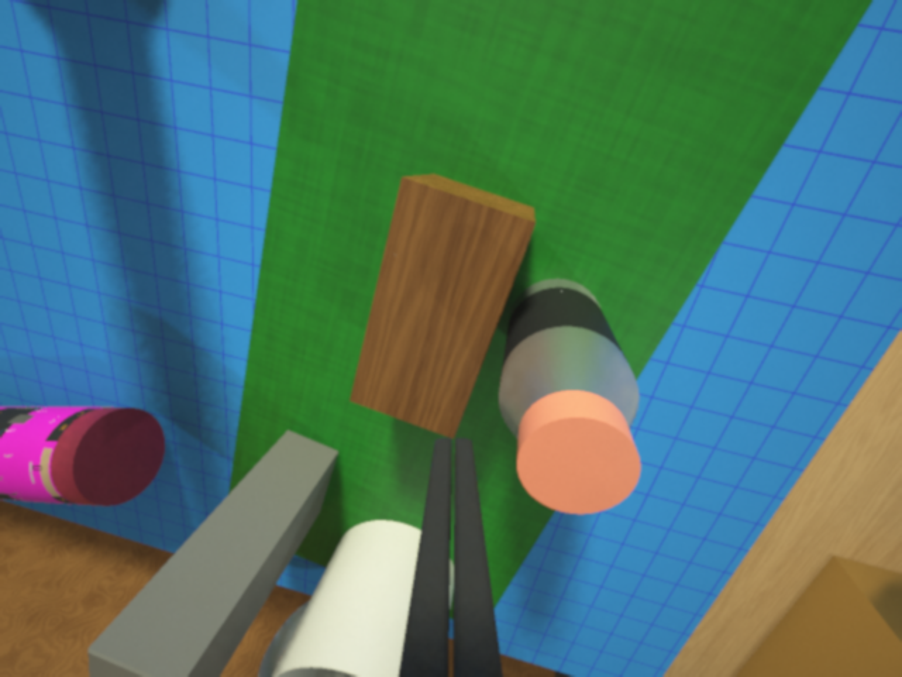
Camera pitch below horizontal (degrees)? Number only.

65

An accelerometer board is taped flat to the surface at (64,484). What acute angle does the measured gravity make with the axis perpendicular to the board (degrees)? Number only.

4

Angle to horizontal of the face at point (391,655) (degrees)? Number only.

90

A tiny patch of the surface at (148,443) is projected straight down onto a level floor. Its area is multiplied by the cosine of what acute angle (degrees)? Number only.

90

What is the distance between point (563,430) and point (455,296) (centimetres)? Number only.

7

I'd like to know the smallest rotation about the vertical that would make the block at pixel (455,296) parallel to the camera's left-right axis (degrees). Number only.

73

